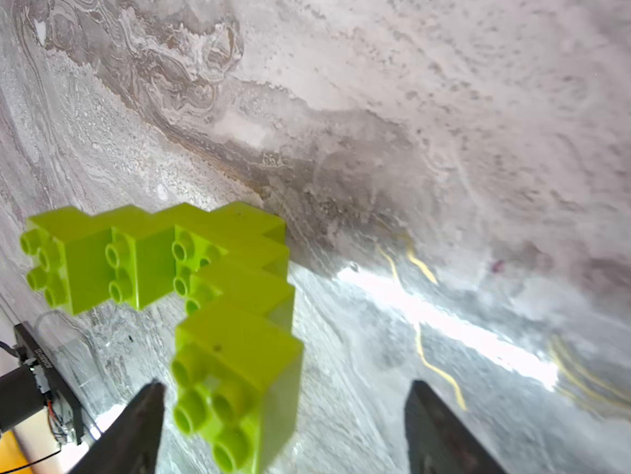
In this image, is the stepped lego assembly less than 6 cm from the tips of the fingers?
Answer:
no
how much further does the gripper need to advance to be level with the small square lime-green studded brick at (236, 366)
Give it in cm. Number only.
Answer:
0.6
In which lateral direction, left or right, does the small square lime-green studded brick at (236, 366) sit relative to the gripper?
Answer:
left
